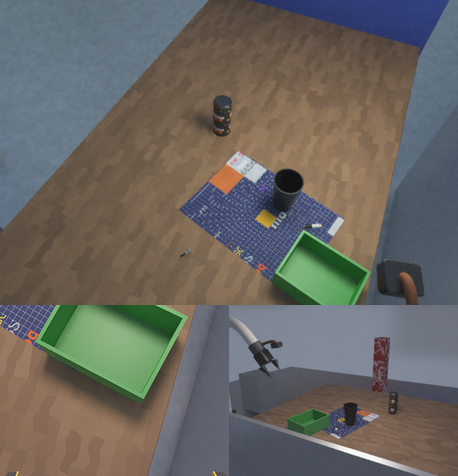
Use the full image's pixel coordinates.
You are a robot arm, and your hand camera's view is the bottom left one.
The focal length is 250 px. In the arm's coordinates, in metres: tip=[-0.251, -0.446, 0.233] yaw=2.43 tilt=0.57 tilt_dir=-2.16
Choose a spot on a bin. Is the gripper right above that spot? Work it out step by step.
Bin: at (113, 342)
Going straight down, the gripper lands at: (116, 441)
Gap right in the picture ~ -0.004 m
Gap up in the picture ~ 0.163 m
Picture right, in the arm's axes = (cos(yaw), sin(yaw)) = (cos(2.43), sin(2.43)) = (-0.757, 0.653)
Picture up, in the arm's axes = (-sin(yaw), cos(yaw)) = (-0.653, -0.757)
Move = gap right * picture right + gap up * picture up = -0.004 * (-0.757, 0.653) + 0.163 * (-0.653, -0.757) = (-0.103, -0.126) m
Goal = tip + move = (-0.251, -0.446) + (-0.103, -0.126) = (-0.354, -0.572) m
Length of the move = sqrt((-0.103)**2 + (-0.126)**2) = 0.163 m
Lined up (within 0.02 m)? 0.163 >= 0.02, so no
